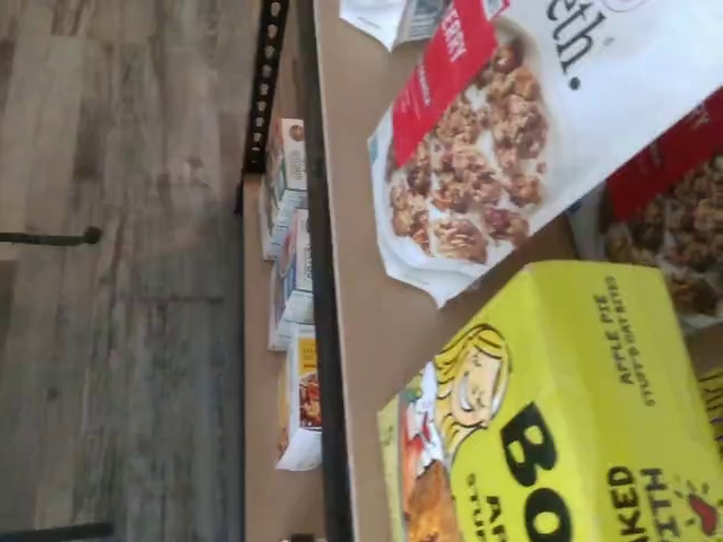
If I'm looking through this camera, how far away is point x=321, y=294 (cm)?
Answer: About 40.0 centimeters.
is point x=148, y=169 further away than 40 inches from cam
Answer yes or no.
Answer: Yes.
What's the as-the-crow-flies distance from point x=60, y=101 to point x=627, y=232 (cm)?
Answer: About 118.3 centimeters.
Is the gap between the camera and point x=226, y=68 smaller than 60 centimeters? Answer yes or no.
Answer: No.
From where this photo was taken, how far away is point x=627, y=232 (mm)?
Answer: About 364 millimeters.
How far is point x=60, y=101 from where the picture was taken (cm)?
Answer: About 126.1 centimeters.
